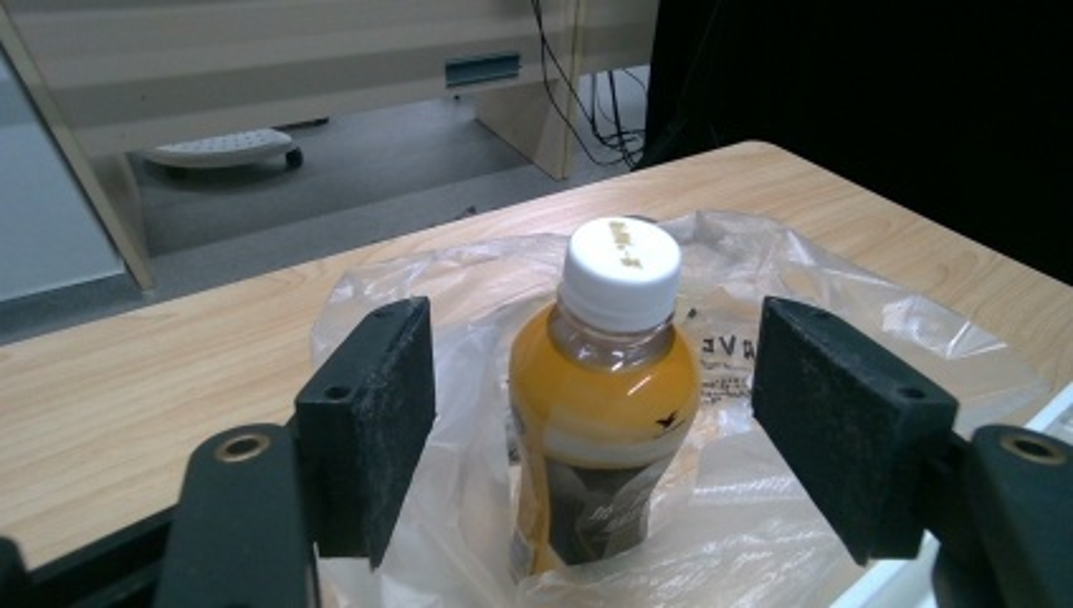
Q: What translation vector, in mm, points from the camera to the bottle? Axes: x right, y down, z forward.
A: (18, 19, 146)
